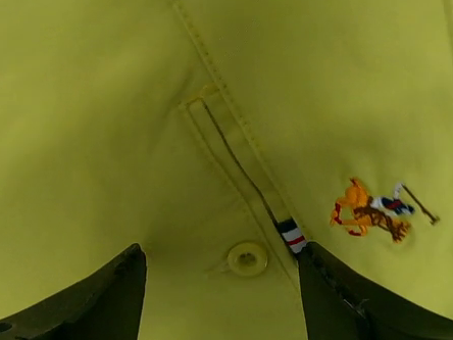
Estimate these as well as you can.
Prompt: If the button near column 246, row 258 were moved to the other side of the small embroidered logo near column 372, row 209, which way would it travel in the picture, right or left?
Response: right

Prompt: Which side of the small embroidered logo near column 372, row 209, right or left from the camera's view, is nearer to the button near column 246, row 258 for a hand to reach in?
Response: left

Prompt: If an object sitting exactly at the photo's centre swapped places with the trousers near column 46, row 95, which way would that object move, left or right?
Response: left

